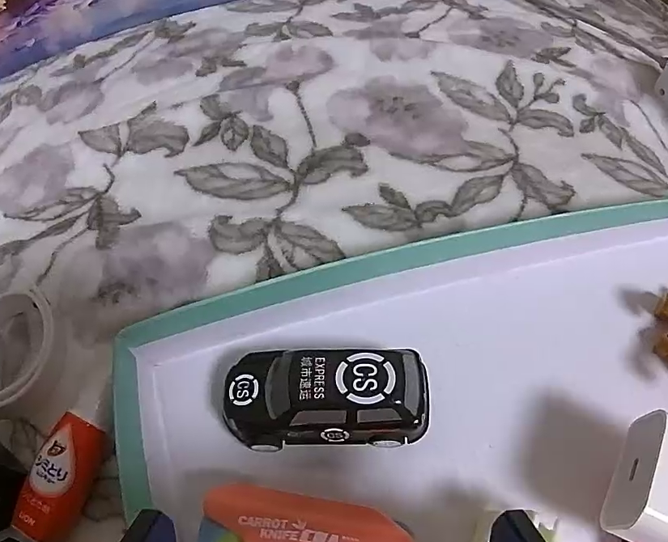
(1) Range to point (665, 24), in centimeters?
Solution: 35.2 centimeters
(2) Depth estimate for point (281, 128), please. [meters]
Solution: 0.260 meters
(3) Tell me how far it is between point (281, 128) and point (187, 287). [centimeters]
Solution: 10.4 centimeters
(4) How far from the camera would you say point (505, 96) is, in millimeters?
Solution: 271 millimeters
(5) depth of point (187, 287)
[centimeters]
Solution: 21.1 centimeters
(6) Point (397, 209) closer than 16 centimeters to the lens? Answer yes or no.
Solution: no
